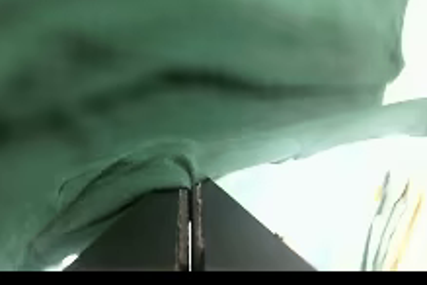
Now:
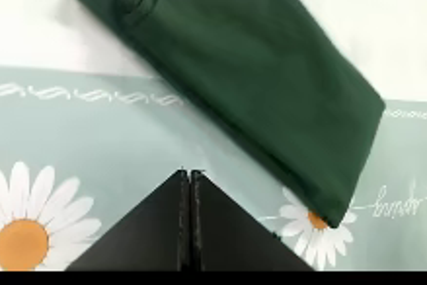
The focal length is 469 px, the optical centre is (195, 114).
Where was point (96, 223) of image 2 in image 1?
out of view
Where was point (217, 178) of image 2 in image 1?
[214, 264]
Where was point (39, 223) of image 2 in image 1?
out of view
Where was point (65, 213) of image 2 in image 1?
out of view
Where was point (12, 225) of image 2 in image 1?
out of view
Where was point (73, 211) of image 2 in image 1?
out of view
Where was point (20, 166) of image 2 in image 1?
out of view
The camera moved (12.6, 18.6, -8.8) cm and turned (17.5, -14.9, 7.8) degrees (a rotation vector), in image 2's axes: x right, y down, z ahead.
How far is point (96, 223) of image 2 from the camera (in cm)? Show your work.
Same point in image 1: out of view, so can't triangulate
Depth by eye ~ 36.2 cm
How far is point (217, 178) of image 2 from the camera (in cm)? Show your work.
Same point in image 1: (214, 264)
Lens distortion: small
Without the rotation = (214, 264) rotated by (-17.5, 14.9, -7.8) degrees = (392, 446)
Disparity in y = 446 - 178 = 268 px
Pixels from centre = 446 - 114 = 332 px
Depth = (focal length * move down - pixels from centre * move ahead) / disparity = (469 * 18.6 - 332 * (-8.8)) / 268 = (8723.4 - (-2921.6)) / 268 = 11645 / 268 = 43.5 cm
